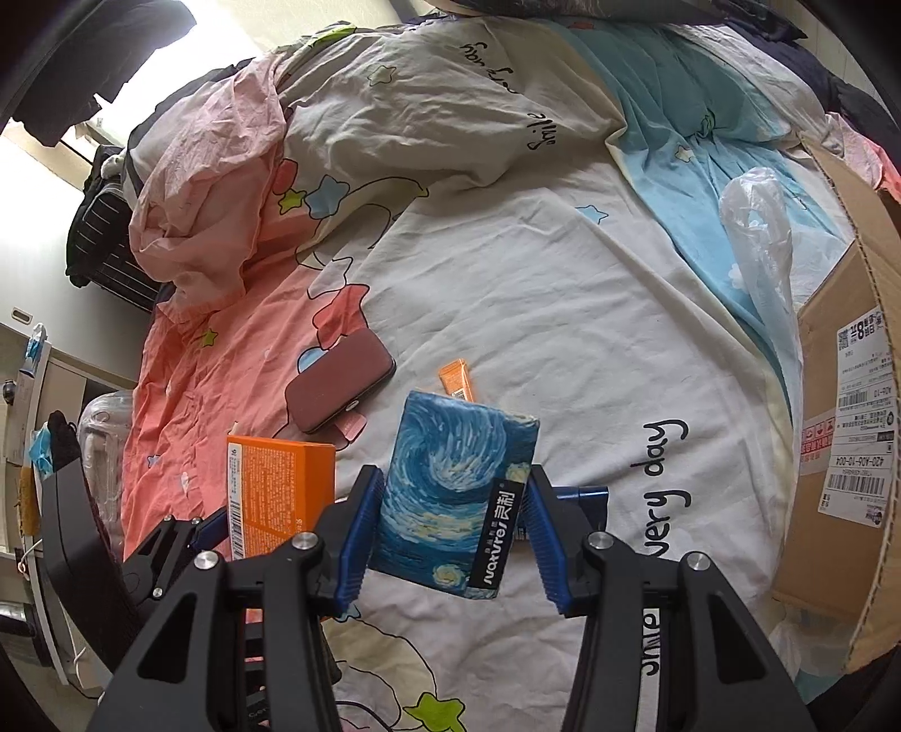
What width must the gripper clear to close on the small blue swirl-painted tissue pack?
4.3 cm
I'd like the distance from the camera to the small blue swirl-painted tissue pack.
10.6 cm
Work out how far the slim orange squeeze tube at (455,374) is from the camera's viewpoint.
27.9 cm
